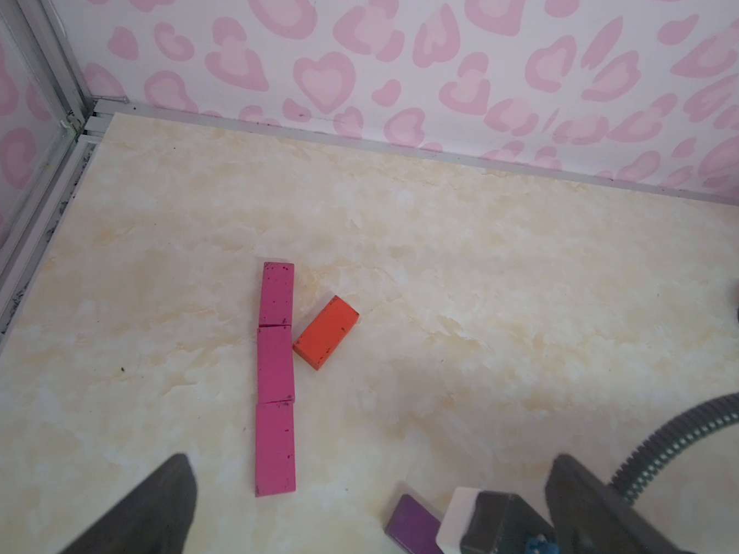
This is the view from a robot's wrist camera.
[request] For this image, determine the depth of the spot at pixel (662,492). (Unit: mm)
[reply] 340 mm
[request] Which one is less deep in the scene, the spot at pixel (114,119) or the spot at pixel (0,550)?
[reply] The spot at pixel (0,550)
[request] Where along the depth axis is the spot at pixel (723,489), counting from the camera in mm?
[reply] 353 mm
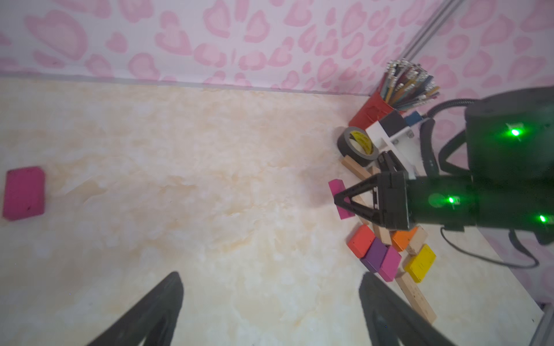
[request] For this image, determine the depth of the spot at pixel (322,124). (Unit: mm)
[reply] 537 mm
[request] Which one is less deep in the scene, the spot at pixel (258,317) or the spot at pixel (279,97)?
[reply] The spot at pixel (258,317)
[request] Where along the depth axis is the spot at pixel (285,278), counting from the camera in mm?
[reply] 298 mm
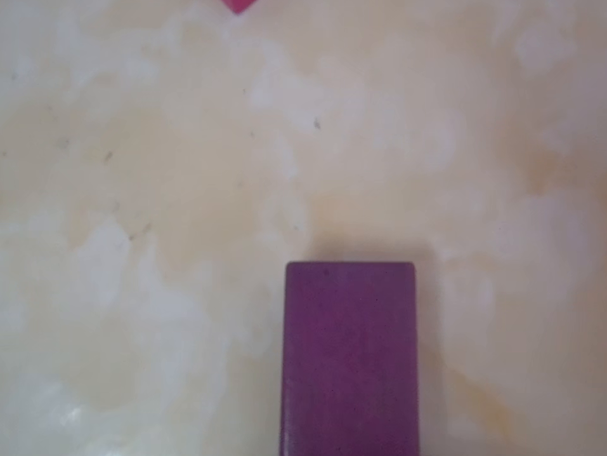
[request] For this image, determine the depth of the spot at pixel (11,407). (Unit: mm)
[reply] 112 mm
[request] Which one is less deep in the scene, the spot at pixel (448,363) or the spot at pixel (2,9)?
[reply] The spot at pixel (448,363)
[request] Where along the depth axis is the spot at pixel (437,203), counting from the camera in mm?
[reply] 110 mm
